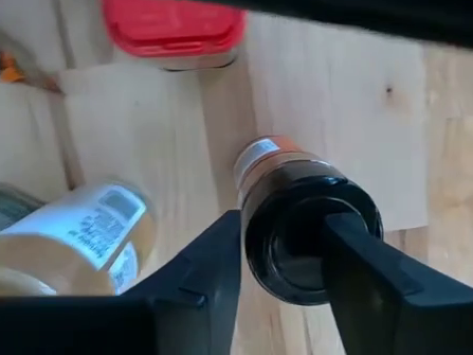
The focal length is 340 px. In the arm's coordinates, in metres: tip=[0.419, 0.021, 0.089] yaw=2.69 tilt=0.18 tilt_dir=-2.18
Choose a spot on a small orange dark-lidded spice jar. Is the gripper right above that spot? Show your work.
Small orange dark-lidded spice jar: pixel (304, 233)
Where the gripper would land: (280, 224)
Error right in the image ≈ 0.007 m
Error up in the image ≈ 0.000 m
Image right, in the arm's axes = (cos(yaw), sin(yaw)) = (cos(2.69), sin(2.69)) = (-0.900, 0.436)
Image up, in the arm's axes = (-sin(yaw), cos(yaw)) = (-0.436, -0.900)
Move = error right * image right + error up * image up = 0.007 * (-0.900, 0.436) + 0.000 * (-0.436, -0.900) = (-0.006, 0.003) m
Target = tip + move = (0.419, 0.021) + (-0.006, 0.003) = (0.413, 0.024) m
Length of the move = sqrt((-0.006)^2 + 0.003^2) = 0.007 m
Lined up (within 0.02 m)? 0.007 < 0.02, so yes
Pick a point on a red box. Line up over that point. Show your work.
Red box: pixel (175, 32)
Where the gripper would land: (280, 224)
Error right in the image ≈ -0.034 m
Error up in the image ≈ 0.061 m
Image right, in the arm's axes = (cos(yaw), sin(yaw)) = (cos(2.69), sin(2.69)) = (-0.900, 0.436)
Image up, in the arm's axes = (-sin(yaw), cos(yaw)) = (-0.436, -0.900)
Move = error right * image right + error up * image up = -0.034 * (-0.900, 0.436) + 0.061 * (-0.436, -0.900) = (0.004, -0.070) m
Target = tip + move = (0.419, 0.021) + (0.004, -0.070) = (0.423, -0.049) m
Length of the move = sqrt(0.004^2 + (-0.070)^2) = 0.070 m
Lined up before the move (within 0.02 m)? 0.070 >= 0.02, so no
